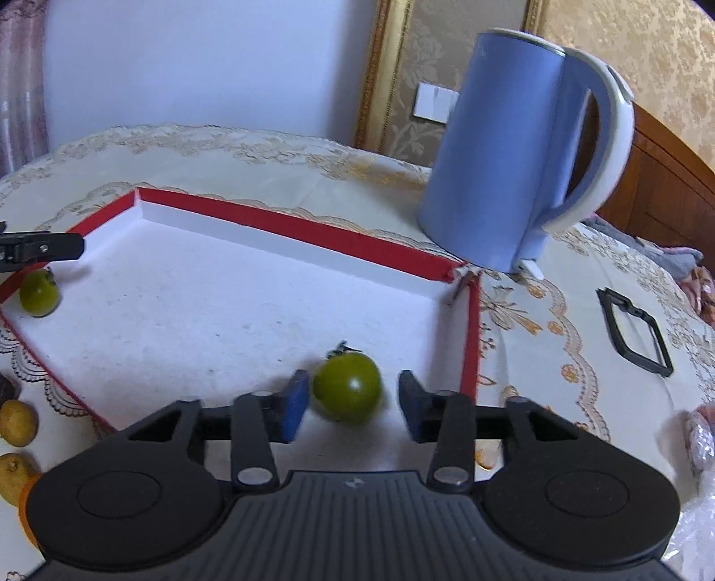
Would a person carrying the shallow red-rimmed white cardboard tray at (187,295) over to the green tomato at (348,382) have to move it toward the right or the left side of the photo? right
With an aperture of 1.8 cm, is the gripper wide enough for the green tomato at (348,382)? no
